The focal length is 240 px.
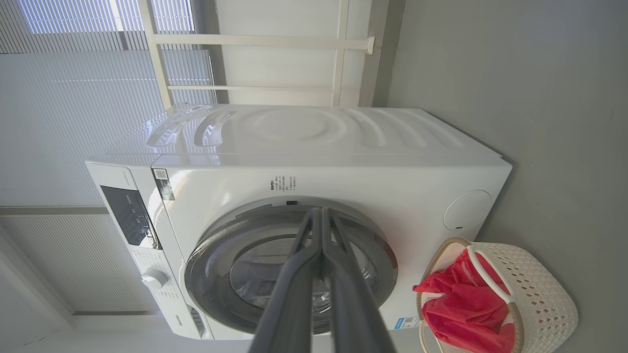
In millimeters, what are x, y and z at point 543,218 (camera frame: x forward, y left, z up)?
(392, -388, -73)

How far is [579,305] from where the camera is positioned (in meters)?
0.331

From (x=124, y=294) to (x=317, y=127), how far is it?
79.86 inches

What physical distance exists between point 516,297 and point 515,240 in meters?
0.154

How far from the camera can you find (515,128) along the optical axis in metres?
0.446

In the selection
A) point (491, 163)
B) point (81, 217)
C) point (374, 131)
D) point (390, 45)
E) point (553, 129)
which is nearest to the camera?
point (553, 129)

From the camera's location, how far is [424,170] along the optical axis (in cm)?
43.0

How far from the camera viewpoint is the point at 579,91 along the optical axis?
330 mm

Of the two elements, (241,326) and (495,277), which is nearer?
(495,277)

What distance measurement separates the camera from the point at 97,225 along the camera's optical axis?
139.9 centimetres

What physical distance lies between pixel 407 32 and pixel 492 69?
44.9cm

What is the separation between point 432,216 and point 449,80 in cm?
39.5

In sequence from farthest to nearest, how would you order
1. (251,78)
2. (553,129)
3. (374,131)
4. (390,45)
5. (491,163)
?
(251,78) > (390,45) > (374,131) > (491,163) > (553,129)

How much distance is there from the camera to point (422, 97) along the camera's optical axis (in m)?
0.769

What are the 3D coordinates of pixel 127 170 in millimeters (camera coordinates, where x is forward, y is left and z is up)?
(413, 325, 9)

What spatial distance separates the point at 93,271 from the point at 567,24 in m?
2.419

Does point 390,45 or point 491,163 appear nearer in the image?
point 491,163

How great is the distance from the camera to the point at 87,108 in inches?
42.59

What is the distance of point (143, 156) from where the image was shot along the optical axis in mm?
442

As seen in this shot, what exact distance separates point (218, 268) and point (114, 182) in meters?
0.253

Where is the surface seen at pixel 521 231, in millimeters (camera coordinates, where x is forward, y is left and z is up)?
(437, -387, -104)

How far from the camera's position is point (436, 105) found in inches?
27.51

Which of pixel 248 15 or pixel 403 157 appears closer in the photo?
pixel 403 157
